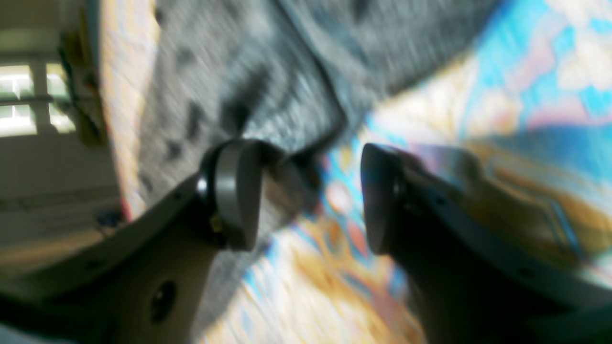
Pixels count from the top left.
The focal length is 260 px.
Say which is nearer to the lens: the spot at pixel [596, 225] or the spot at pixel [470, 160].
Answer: the spot at pixel [596, 225]
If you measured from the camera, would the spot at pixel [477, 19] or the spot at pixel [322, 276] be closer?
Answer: the spot at pixel [477, 19]
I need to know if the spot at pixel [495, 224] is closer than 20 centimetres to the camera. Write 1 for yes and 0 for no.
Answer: 1
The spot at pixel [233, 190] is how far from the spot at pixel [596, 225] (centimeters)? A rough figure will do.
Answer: 11 centimetres
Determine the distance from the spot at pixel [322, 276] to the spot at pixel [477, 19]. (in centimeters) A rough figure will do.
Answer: 15 centimetres
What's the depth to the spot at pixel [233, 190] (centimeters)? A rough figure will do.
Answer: 8 centimetres
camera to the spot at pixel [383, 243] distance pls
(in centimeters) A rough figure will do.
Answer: 9 centimetres
